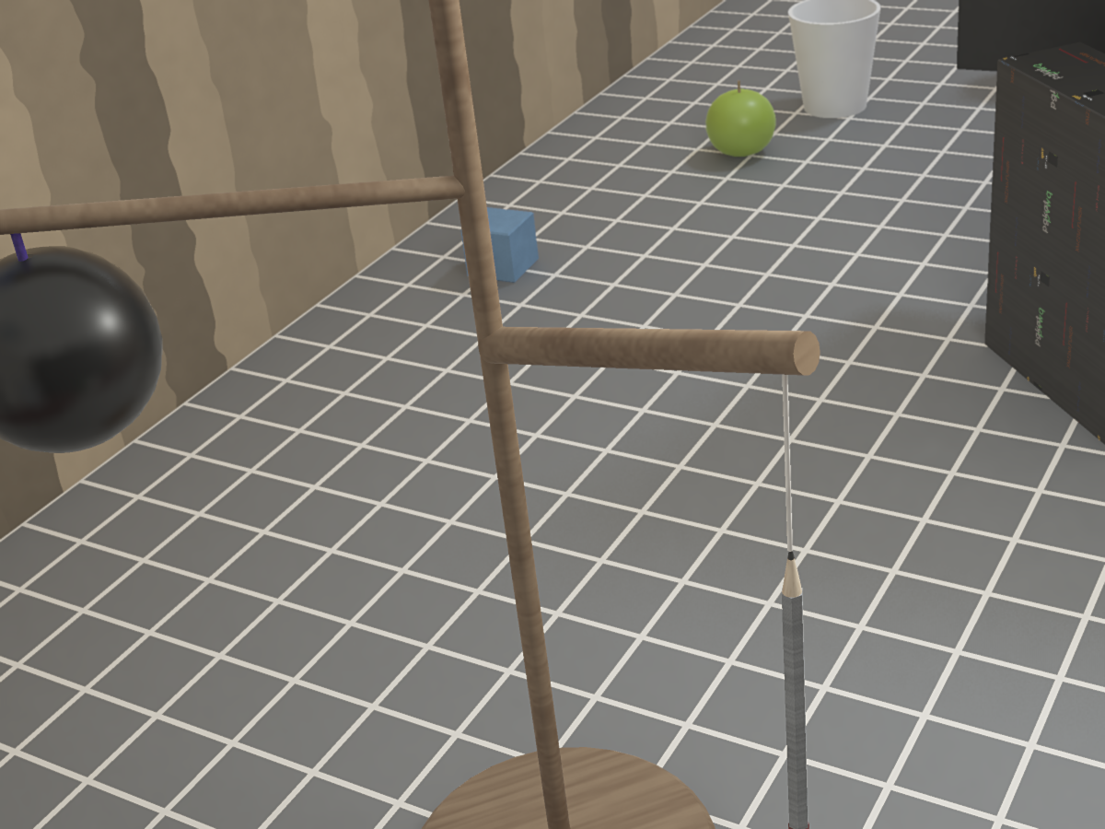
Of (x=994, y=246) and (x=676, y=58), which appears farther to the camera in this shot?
(x=676, y=58)

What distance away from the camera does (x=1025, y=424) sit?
975 millimetres

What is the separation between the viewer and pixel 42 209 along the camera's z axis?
19.15 inches

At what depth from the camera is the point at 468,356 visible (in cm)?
112.1

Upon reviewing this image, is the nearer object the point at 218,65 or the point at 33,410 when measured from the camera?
the point at 33,410

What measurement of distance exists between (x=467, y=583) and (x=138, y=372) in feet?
1.376

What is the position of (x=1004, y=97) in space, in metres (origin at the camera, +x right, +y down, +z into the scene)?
(0.275, -0.193, 0.961)

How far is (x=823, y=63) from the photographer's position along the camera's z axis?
1.400m

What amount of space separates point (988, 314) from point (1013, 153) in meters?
0.123

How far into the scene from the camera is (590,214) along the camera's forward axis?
1.307 meters

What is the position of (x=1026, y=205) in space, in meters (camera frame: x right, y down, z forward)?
(0.290, -0.128, 0.967)

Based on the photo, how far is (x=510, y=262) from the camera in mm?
1203

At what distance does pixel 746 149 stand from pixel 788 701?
878 mm

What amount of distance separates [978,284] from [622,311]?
0.841ft

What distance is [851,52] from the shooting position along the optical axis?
139.2 cm

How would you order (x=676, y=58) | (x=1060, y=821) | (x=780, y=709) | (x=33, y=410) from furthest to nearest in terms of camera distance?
1. (x=676, y=58)
2. (x=780, y=709)
3. (x=1060, y=821)
4. (x=33, y=410)

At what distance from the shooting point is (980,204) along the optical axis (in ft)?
4.094

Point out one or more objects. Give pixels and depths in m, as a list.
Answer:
- ball (73,350): 0.481 m
